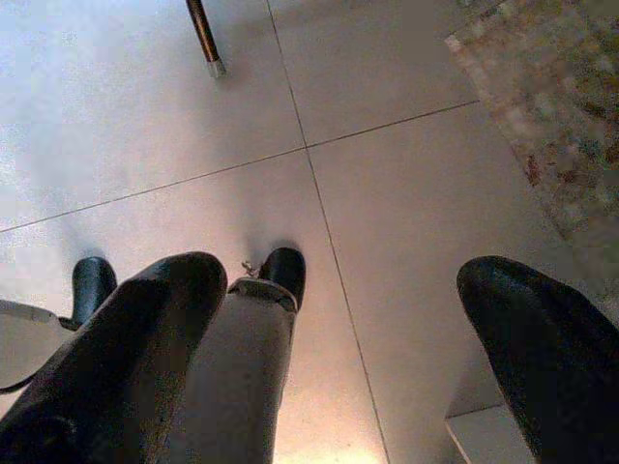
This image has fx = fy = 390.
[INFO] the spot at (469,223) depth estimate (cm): 61.6
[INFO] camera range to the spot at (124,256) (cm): 62.4
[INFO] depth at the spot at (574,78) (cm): 62.4
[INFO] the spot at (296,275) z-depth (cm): 59.2
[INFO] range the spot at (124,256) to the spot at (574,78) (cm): 77.4
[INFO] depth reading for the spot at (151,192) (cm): 62.0
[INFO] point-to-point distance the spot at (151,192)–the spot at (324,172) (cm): 27.6
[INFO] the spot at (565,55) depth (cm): 62.4
